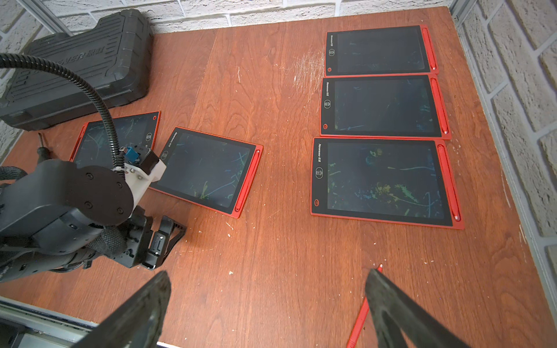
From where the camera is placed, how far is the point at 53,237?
0.170 metres

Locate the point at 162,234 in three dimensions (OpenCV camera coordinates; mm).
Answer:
(-159, 87, 290)

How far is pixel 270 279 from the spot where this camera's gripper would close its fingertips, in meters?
0.233

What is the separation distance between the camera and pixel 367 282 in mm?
96

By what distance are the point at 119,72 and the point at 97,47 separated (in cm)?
14.6

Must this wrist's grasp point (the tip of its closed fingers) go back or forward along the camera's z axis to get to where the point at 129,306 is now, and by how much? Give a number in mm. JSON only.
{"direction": "back", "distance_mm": 24}

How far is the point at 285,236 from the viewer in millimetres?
323

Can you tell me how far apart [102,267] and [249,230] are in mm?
272

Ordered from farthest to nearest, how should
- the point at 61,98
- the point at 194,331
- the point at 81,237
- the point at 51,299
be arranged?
the point at 61,98
the point at 51,299
the point at 194,331
the point at 81,237

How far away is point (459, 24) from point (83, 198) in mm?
755

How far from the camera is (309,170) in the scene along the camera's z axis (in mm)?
359

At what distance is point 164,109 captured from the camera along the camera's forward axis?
467mm

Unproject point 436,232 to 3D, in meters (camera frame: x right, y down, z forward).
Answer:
(0.254, 0.087, 0.297)

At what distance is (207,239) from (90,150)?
0.359 metres

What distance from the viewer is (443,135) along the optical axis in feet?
1.144

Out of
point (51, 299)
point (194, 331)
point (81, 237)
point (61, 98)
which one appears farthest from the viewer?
point (61, 98)

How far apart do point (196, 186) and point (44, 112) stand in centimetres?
44.9

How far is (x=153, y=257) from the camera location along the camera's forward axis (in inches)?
11.07

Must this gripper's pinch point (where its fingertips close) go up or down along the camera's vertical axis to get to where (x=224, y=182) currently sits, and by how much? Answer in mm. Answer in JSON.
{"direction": "up", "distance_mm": 32}

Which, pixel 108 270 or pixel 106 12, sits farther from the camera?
pixel 106 12

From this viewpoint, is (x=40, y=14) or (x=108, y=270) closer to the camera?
(x=108, y=270)

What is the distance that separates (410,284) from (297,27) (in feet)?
1.866

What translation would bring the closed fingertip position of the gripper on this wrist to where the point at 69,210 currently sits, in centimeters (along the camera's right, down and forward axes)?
(-17.2, -1.9, 7.1)

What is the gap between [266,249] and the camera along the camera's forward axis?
32.0 cm

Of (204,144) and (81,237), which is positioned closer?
(81,237)

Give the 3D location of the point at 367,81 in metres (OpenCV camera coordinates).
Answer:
(0.207, -0.178, 0.415)

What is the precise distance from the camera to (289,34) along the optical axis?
507mm
